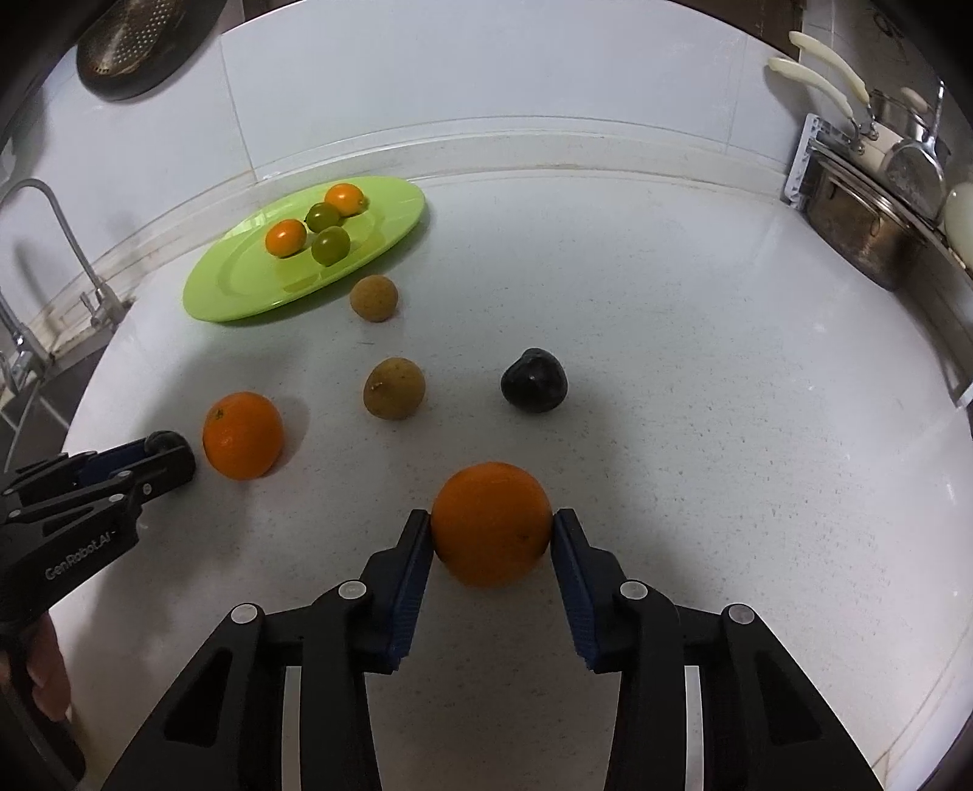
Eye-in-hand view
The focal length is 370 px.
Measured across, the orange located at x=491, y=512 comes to 4 cm.
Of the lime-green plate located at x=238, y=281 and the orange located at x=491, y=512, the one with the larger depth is the lime-green plate.
